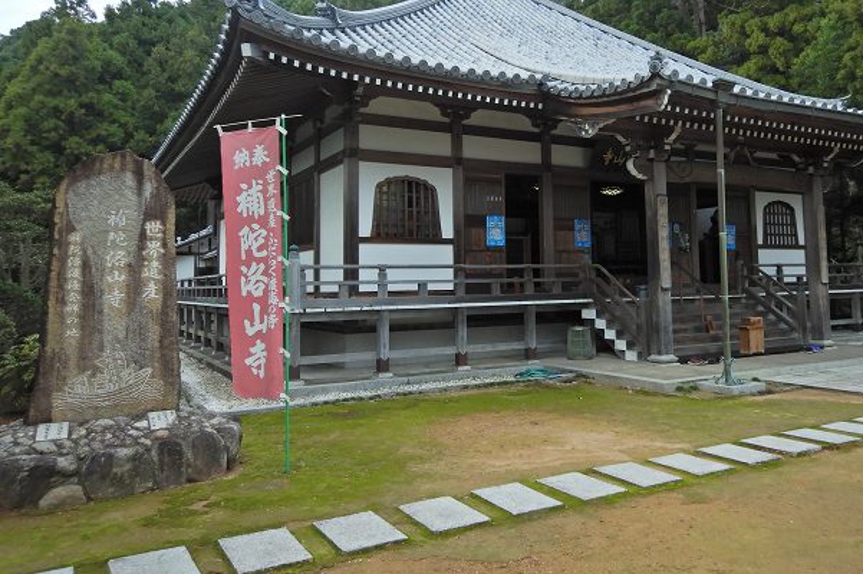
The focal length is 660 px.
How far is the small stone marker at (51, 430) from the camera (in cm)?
509.4
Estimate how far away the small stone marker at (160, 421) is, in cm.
551.6
